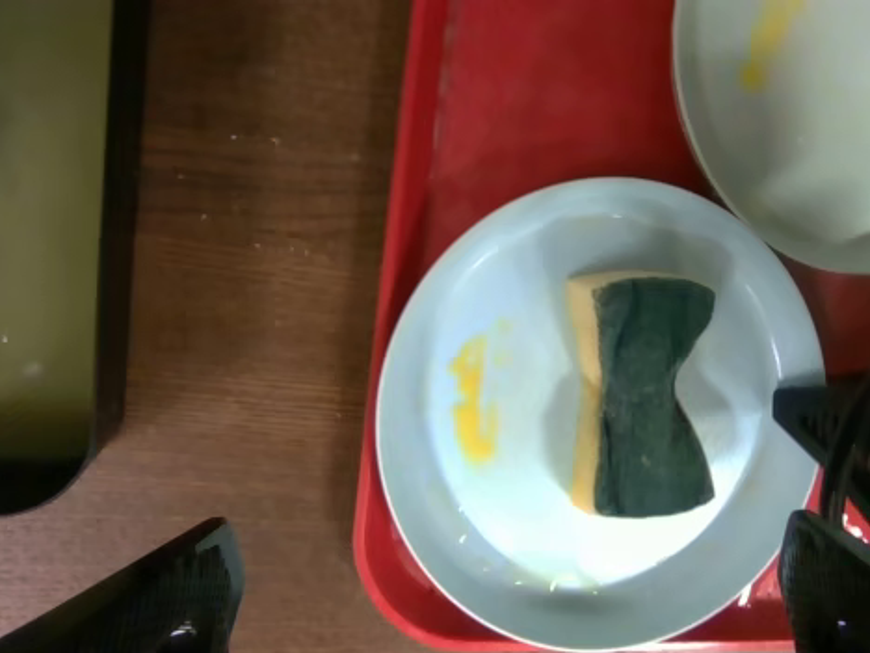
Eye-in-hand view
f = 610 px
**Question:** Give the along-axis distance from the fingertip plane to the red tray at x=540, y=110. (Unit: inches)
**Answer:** 7.5

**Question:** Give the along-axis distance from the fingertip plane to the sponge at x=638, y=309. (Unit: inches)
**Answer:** 5.2

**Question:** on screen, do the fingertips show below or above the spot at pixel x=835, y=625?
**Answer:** above

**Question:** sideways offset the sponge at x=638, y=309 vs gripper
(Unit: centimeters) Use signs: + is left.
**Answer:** -4.6

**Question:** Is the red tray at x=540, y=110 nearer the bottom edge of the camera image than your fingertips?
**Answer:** no

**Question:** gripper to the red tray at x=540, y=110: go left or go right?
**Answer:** right

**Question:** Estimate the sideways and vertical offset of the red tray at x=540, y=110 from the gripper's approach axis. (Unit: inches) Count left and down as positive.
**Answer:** (-0.4, -1.8)

